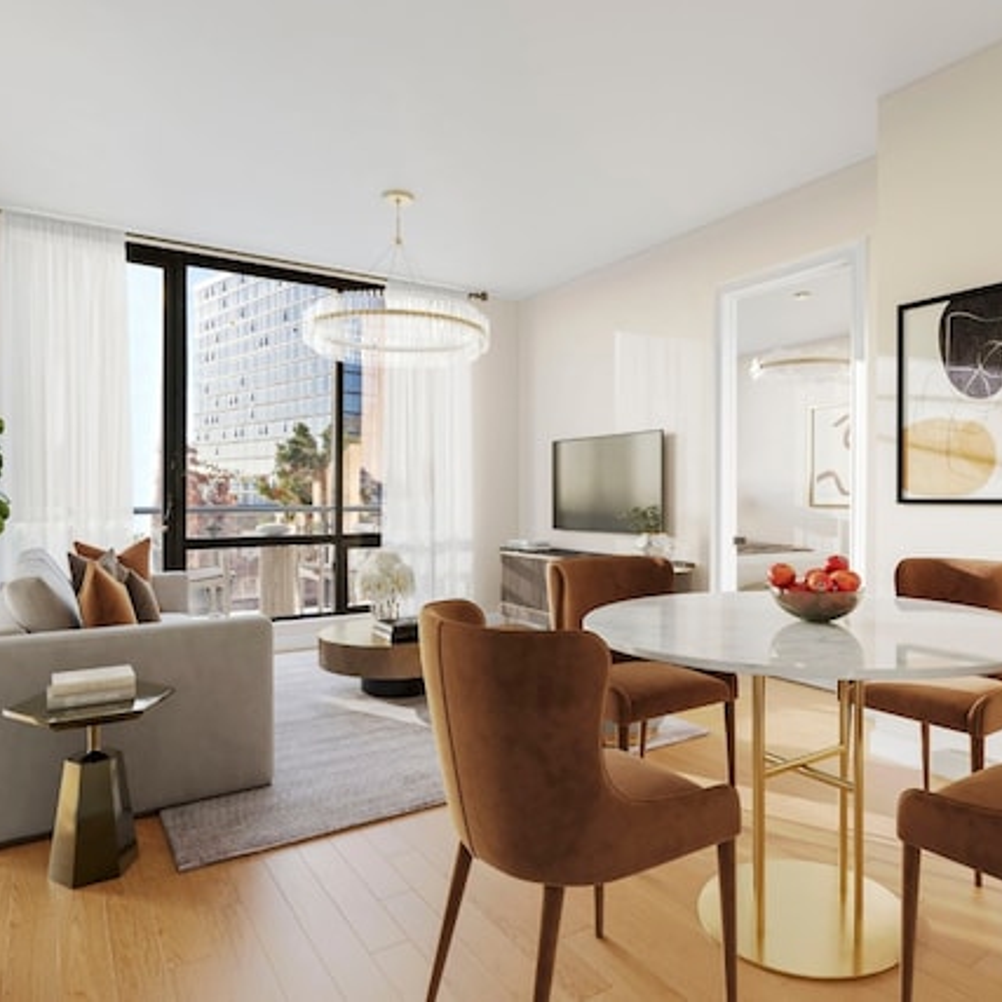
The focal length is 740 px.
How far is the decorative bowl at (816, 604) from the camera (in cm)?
182.6
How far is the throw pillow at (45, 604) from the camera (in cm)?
257.6
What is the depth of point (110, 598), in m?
2.754
